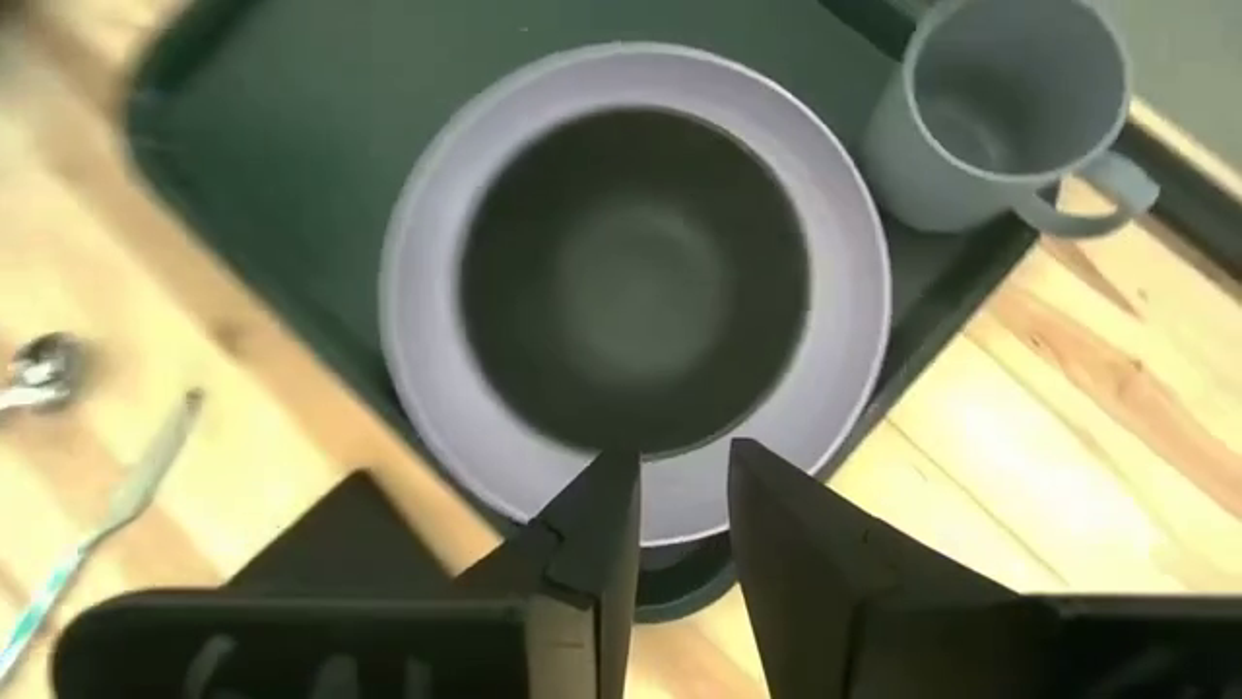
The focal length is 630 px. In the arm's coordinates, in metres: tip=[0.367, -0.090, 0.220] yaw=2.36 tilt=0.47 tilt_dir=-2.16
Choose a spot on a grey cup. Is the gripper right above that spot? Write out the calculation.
Grey cup: at (998, 98)
Spot straight below the gripper: (685, 434)
Error right in the picture ~ 0.160 m
Error up in the picture ~ 0.167 m
Picture right, in the arm's axes = (cos(yaw), sin(yaw)) = (cos(2.36), sin(2.36)) = (-0.710, 0.704)
Picture up, in the arm's axes = (-sin(yaw), cos(yaw)) = (-0.704, -0.710)
Move = error right * picture right + error up * picture up = 0.160 * (-0.710, 0.704) + 0.167 * (-0.704, -0.710) = (-0.231, -0.006) m
New position = tip + move = (0.367, -0.090) + (-0.231, -0.006) = (0.136, -0.096) m
Distance to move = sqrt((-0.231)**2 + (-0.006)**2) = 0.231 m
Lined up (within 0.02 m)? 0.231 >= 0.02, so no
